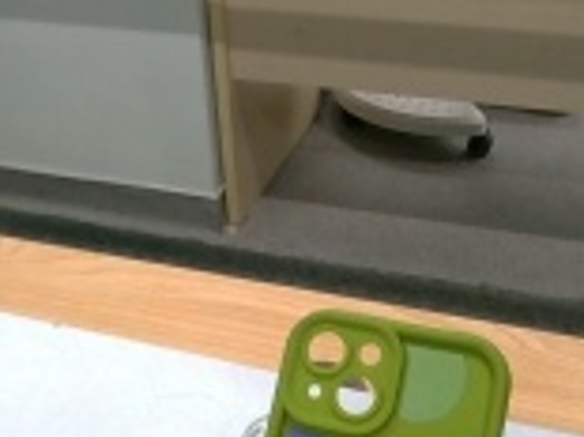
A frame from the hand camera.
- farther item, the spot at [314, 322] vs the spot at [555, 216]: The spot at [555, 216]
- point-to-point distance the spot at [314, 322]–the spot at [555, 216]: 1.57 m
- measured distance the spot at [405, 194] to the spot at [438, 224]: 0.14 m
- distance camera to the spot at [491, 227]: 1.72 m
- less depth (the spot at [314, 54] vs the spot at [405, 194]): The spot at [314, 54]
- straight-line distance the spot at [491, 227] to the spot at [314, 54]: 0.54 m
